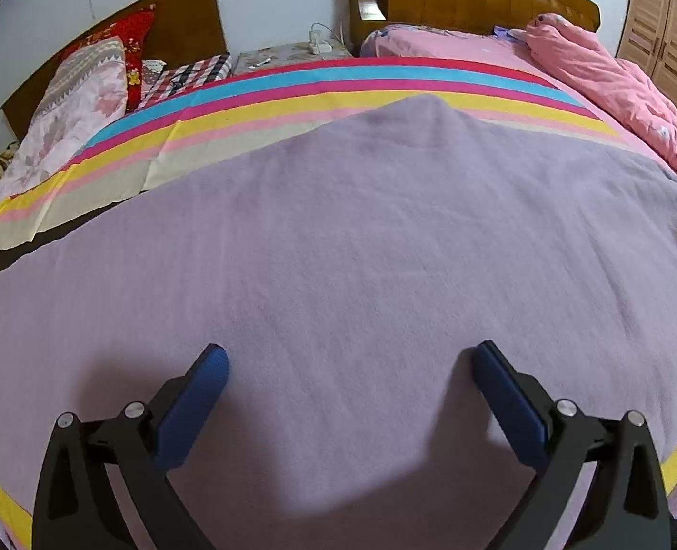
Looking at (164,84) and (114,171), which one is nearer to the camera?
(114,171)

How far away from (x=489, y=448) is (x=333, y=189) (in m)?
0.141

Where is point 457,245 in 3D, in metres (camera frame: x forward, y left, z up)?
(0.131, -0.056, 0.014)

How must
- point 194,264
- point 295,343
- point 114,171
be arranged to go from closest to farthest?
point 295,343 → point 194,264 → point 114,171

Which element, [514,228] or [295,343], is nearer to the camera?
[295,343]

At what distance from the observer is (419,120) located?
0.182 meters

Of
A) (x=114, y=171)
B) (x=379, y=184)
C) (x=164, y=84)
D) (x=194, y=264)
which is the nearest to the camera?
(x=194, y=264)

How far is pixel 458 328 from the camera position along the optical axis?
0.359 ft

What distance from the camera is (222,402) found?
9.7 cm

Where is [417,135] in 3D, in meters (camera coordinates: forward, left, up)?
(0.176, -0.052, 0.093)

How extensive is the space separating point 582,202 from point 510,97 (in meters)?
0.228

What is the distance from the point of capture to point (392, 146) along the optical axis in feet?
0.559

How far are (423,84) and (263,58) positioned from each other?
3.462 ft

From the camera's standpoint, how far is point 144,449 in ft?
0.163

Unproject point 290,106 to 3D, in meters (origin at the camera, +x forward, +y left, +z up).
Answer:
(0.249, 0.048, 0.162)

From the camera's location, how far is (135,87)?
0.739 meters

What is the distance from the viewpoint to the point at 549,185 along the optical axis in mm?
157

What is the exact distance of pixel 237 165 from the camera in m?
0.163

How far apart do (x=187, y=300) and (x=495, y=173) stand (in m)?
0.190

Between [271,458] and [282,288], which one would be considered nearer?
[271,458]

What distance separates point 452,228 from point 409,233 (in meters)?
0.023

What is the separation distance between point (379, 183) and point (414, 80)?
240mm

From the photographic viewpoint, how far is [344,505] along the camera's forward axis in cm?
7.7
